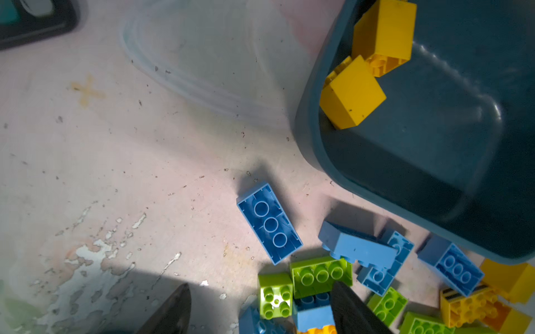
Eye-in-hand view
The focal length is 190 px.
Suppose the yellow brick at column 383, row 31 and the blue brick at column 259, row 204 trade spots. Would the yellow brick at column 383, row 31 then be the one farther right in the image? No
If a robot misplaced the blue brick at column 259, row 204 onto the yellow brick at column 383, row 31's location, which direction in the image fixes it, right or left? Left
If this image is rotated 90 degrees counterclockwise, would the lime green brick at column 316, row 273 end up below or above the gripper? Above
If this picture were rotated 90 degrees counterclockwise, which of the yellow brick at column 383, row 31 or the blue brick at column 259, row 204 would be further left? The yellow brick
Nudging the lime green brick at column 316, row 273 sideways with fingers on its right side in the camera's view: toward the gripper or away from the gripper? Toward the gripper
